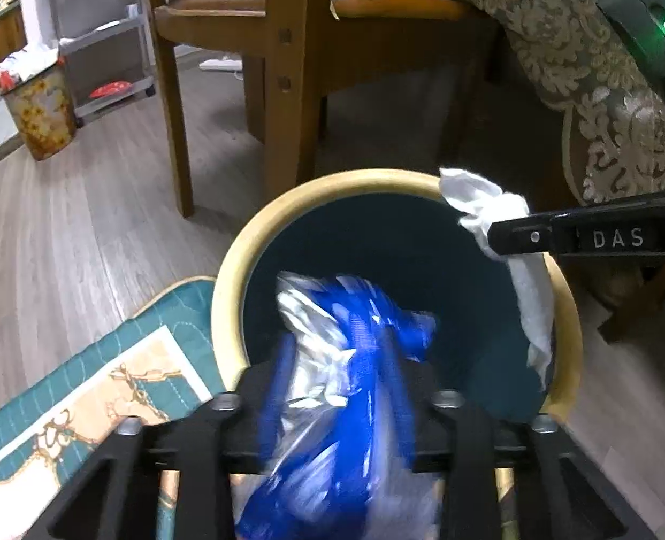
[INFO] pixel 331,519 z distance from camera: 7.6 cm
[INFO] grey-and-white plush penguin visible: no
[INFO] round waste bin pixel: 395,183
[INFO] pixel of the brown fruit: no brown fruit visible
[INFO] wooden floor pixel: 71,225
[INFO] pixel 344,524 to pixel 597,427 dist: 57.2 cm
